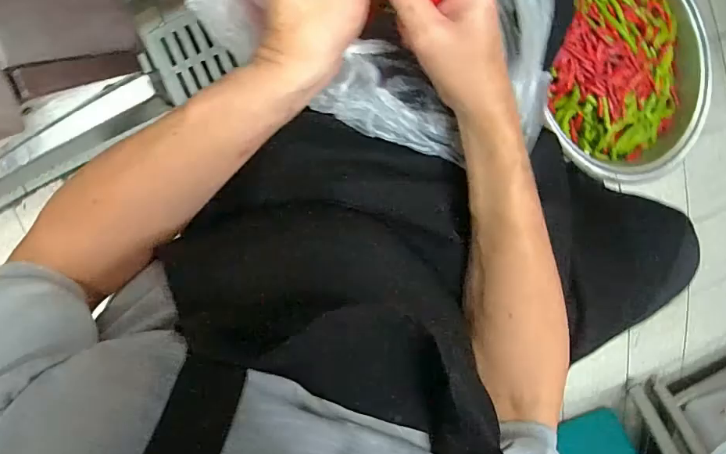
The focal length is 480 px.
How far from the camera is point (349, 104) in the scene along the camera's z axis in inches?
14.08

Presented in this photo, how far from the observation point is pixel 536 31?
1.142 feet

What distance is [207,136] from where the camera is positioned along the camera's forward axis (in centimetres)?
29.2

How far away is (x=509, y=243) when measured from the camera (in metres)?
0.336

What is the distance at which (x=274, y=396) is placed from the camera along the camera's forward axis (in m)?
0.208

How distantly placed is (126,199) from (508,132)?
0.264 meters

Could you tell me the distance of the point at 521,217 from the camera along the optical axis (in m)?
0.332

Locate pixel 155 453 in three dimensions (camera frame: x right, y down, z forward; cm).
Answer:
(-6.7, 7.9, 14.1)

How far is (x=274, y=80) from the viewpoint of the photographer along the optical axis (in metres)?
0.288

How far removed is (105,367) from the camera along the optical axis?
188 millimetres

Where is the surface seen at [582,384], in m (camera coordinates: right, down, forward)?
(0.652, 0.431, 1.225)

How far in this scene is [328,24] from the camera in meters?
0.284

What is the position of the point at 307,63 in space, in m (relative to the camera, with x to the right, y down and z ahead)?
(-0.031, -0.102, 0.289)
